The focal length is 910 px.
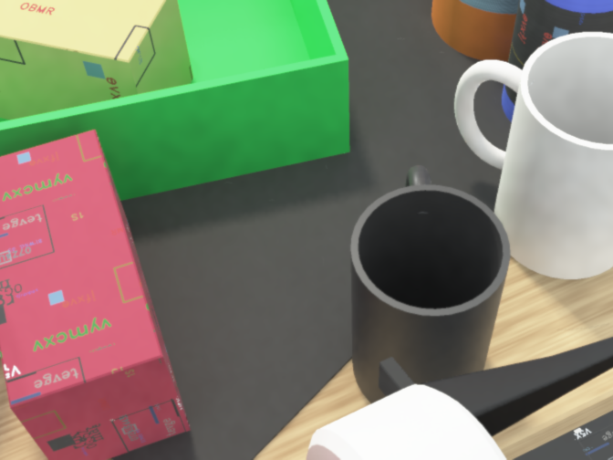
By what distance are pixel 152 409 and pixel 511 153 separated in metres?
0.211

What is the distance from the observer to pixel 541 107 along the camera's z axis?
1.551ft

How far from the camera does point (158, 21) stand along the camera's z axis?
508 millimetres

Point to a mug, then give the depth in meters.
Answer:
[425,269], 0.443 meters

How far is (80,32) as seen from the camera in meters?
0.499

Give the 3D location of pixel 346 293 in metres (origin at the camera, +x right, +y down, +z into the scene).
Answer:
(0.021, 0.034, 0.485)

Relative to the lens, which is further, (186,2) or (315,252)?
(186,2)

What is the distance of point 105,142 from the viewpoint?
48.8 centimetres

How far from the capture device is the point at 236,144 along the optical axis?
51.3cm

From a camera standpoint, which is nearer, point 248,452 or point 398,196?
point 398,196

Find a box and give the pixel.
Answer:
(72, 304)

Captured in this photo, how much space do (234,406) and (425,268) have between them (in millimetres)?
116

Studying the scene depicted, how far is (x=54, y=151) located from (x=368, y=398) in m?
0.196

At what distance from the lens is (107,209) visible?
0.426 metres

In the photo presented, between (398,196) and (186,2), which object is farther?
(186,2)

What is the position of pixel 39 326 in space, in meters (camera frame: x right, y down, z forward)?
(-0.114, 0.041, 0.392)

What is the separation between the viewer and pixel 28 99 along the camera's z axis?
54.0cm

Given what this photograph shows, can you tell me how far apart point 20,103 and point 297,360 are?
0.769 ft

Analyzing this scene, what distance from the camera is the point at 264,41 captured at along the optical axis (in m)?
0.595
